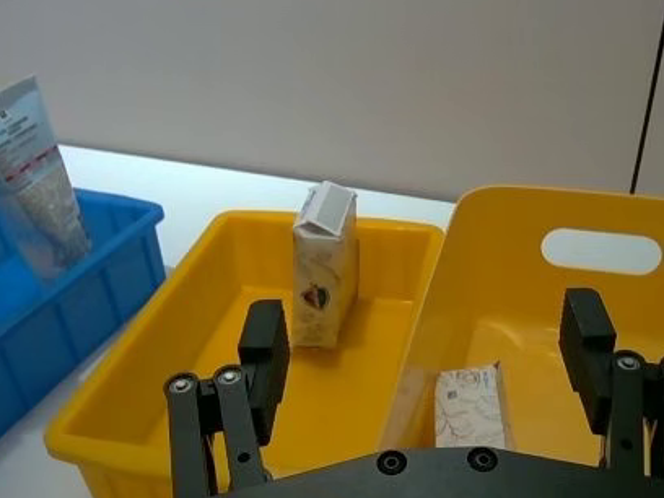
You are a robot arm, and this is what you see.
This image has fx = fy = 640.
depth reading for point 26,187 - 48.5 cm
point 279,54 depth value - 66.2 cm
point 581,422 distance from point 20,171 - 42.7 cm
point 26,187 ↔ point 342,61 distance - 31.1 cm
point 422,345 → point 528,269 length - 15.8 cm
